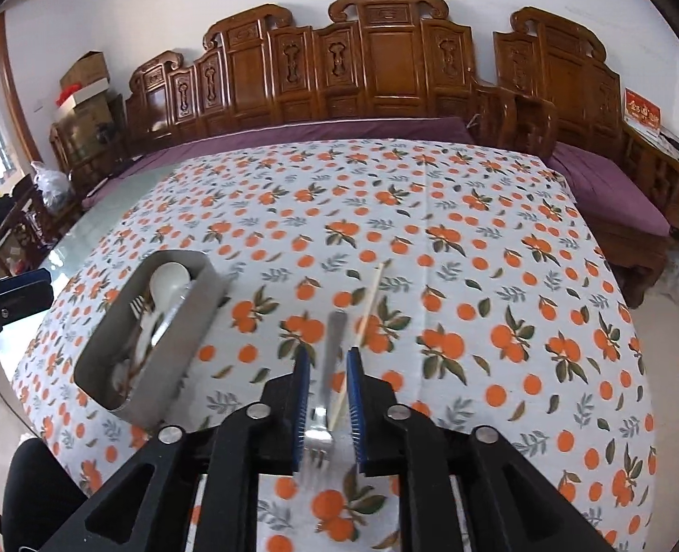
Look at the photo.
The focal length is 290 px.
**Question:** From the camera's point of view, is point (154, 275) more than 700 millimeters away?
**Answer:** no

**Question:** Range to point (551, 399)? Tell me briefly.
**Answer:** In this image, the depth of point (551, 399) is roughly 193 millimeters.

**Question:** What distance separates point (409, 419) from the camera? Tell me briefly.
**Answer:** Seen from the camera, point (409, 419) lies at a depth of 72 millimeters.

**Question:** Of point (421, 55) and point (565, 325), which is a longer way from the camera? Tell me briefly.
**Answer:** Of point (421, 55) and point (565, 325), the one sitting further away is point (421, 55).

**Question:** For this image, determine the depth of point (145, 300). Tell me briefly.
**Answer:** Relative to the camera, point (145, 300) sits at a depth of 305 millimeters.

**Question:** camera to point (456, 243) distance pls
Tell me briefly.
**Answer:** Along the camera's viewing axis, point (456, 243) is 347 millimeters out.

